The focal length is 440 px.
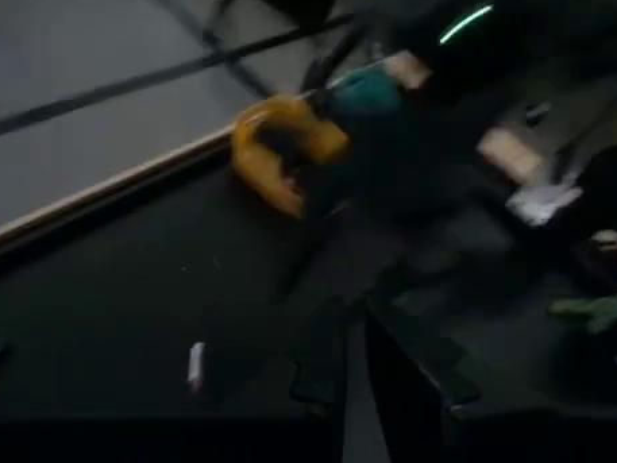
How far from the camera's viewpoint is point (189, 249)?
445 mm

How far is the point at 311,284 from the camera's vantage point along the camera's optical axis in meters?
0.46

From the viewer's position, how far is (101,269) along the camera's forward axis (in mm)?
407

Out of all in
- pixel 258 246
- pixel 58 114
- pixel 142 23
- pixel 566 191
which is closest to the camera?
pixel 258 246

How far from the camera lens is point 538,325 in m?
0.51

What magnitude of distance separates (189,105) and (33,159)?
61.2 cm

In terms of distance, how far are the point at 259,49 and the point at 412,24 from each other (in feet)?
6.96

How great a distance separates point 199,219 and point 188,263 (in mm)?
56

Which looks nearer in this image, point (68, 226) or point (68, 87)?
point (68, 226)

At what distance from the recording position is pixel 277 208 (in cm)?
50.4

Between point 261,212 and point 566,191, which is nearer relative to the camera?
point 261,212

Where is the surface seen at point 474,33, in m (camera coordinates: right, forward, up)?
(0.074, 0.195, 0.089)

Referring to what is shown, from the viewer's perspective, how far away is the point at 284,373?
67mm

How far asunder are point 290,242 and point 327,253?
4.3 cm

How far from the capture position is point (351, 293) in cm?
46.8

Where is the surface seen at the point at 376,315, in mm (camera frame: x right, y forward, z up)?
(14, 91, -18)

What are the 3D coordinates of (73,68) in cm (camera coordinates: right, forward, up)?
(-92.0, 171.8, 63.9)

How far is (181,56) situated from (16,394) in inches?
74.23

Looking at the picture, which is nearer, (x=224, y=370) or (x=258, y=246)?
(x=224, y=370)

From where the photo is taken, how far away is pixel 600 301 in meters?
0.55

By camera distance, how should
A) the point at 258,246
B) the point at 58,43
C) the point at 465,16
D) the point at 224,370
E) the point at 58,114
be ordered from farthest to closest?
the point at 58,43 → the point at 58,114 → the point at 258,246 → the point at 224,370 → the point at 465,16

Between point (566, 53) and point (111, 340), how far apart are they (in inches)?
15.15

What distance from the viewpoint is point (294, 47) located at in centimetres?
224.1
